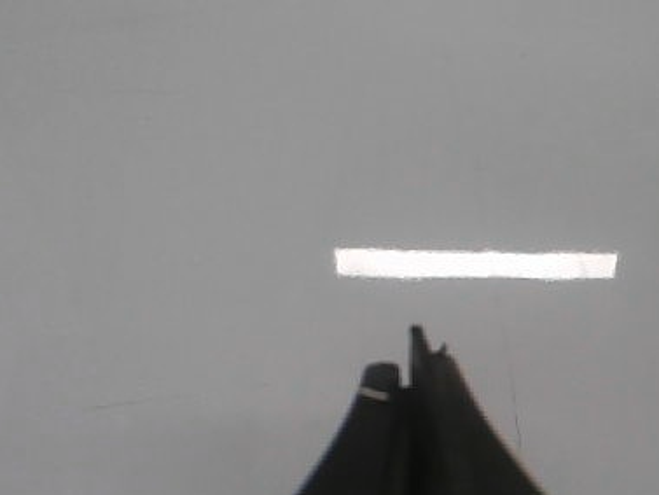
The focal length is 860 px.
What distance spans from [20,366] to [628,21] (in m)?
0.31

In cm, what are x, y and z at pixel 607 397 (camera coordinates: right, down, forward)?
(12.1, 6.5, 37.2)

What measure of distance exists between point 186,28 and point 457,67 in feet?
0.42

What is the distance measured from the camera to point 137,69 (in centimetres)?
40.2

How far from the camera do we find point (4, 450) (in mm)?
389

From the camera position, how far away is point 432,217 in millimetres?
385

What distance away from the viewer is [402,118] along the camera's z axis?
39.0 centimetres

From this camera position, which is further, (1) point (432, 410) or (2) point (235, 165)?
(2) point (235, 165)

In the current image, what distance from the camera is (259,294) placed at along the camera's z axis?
0.39 meters

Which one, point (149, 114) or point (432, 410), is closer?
point (432, 410)

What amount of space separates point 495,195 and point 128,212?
0.542 feet

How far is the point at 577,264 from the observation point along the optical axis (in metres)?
0.38

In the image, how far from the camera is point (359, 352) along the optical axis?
38.2cm

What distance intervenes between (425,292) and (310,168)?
0.08 metres

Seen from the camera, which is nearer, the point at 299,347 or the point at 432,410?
the point at 432,410

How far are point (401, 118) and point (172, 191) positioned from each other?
0.11 metres

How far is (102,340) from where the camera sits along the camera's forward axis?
39.0cm

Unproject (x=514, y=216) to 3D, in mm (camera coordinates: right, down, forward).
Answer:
(83, -14, 382)

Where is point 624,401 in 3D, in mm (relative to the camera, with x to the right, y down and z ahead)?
(128, 67, 371)

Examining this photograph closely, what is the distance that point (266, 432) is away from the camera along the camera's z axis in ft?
1.25

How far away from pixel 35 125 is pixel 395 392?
339 mm
